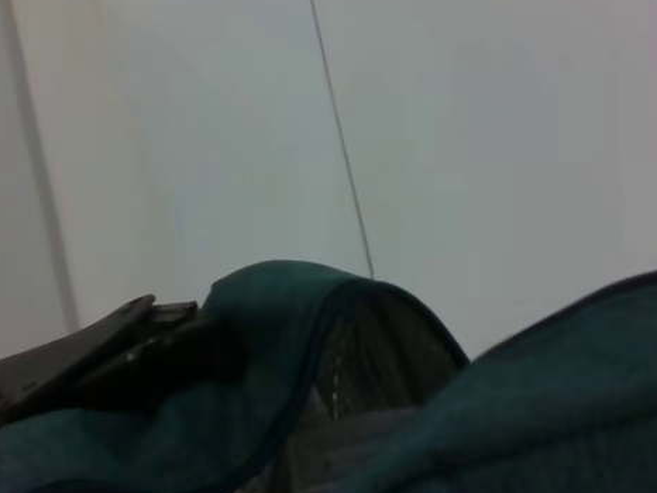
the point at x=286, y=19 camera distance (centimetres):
72.0
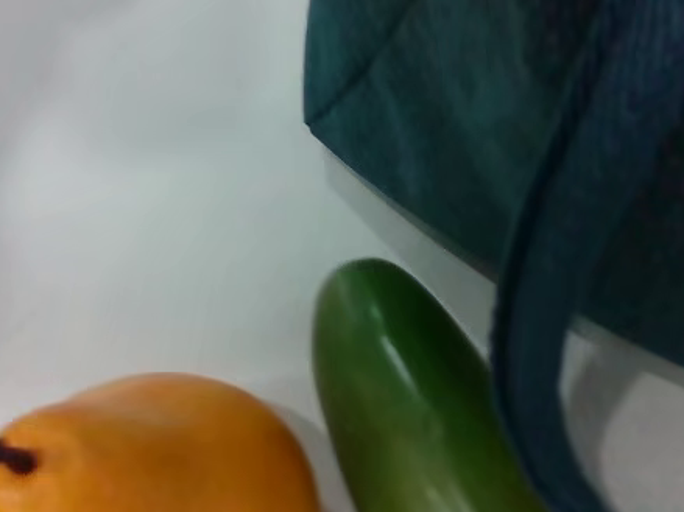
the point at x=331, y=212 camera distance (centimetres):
30.3
